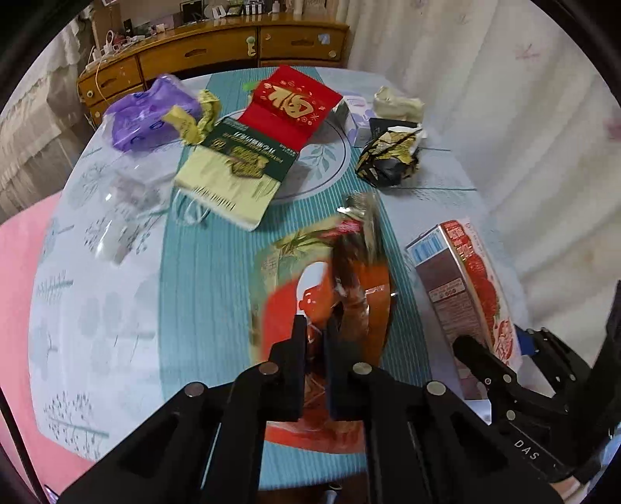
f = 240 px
In this image, the depth of the spot at pixel 121,182 is roughly 0.177m.
The spot at pixel 314,367 is at a depth of 0.107m.
The spot at pixel 249,83 appears at a camera distance of 0.217m.
The picture puts the spot at pixel 179,239 at a depth of 0.203m.
In camera coordinates, the spot at pixel 134,252 has a depth of 0.191m.
